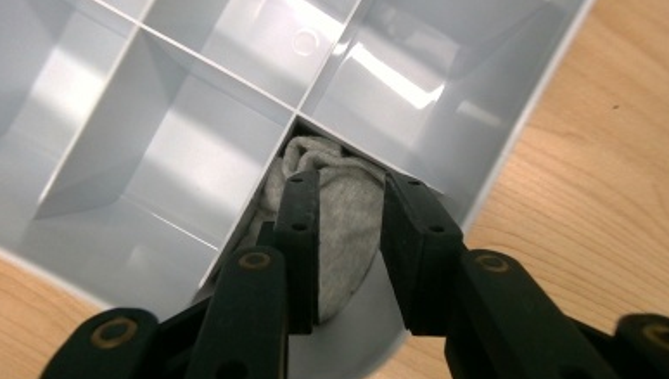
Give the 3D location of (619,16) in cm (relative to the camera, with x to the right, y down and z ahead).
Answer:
(14.6, -8.8, 19.6)

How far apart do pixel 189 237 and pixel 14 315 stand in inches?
3.78

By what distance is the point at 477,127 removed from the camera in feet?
0.449

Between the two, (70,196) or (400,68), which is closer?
(70,196)

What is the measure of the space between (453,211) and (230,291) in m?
0.081

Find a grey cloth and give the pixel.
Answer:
[341, 217]

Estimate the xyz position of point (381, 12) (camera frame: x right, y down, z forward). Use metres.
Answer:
(0.022, -0.085, 0.182)

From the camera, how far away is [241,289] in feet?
0.201

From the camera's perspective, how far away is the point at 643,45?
0.198 meters

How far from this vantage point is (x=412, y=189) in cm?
9.2

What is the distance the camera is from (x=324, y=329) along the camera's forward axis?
0.146 metres

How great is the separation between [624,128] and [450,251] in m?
0.183

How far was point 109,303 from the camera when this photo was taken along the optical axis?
0.342 feet

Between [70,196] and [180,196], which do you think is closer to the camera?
[70,196]

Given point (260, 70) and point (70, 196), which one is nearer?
point (70, 196)

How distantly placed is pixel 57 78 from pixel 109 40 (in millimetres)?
31

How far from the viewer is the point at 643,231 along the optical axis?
0.200 metres

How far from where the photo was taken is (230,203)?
0.181 metres
